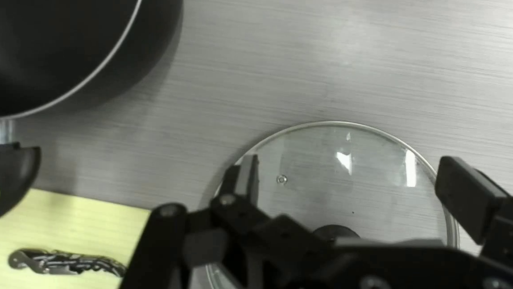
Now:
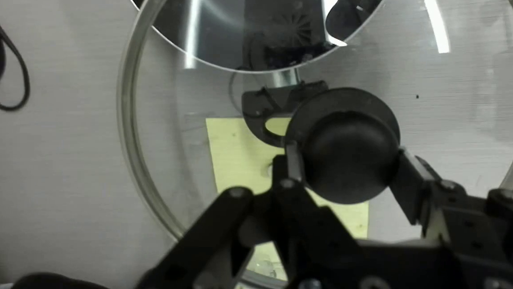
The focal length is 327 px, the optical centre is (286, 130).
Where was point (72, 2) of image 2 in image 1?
out of view
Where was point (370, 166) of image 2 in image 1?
moved
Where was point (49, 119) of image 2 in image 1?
out of view
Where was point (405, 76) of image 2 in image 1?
[198, 169]
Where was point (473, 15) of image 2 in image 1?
[271, 118]
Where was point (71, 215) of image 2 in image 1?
out of view
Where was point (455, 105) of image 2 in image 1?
hidden
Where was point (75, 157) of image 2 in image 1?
out of view
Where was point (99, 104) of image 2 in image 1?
out of view
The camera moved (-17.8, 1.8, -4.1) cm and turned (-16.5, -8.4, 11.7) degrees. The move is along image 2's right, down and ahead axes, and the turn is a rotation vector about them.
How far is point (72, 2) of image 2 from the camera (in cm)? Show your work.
Same point in image 1: out of view, so can't triangulate
Depth: about 39.1 cm
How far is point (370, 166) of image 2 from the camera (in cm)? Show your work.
Same point in image 1: it moved, so can't triangulate
Depth: about 15.5 cm
